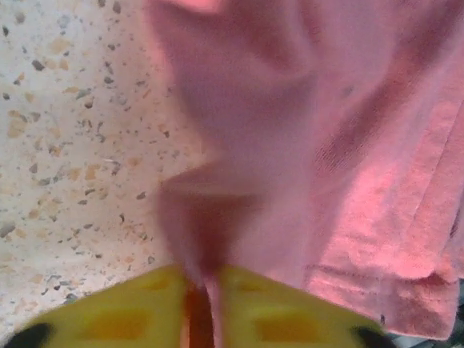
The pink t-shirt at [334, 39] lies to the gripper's right.
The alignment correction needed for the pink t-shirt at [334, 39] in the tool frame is 3.2 cm to the right and 5.2 cm up.
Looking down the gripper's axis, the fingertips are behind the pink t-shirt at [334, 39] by 3.0 cm.
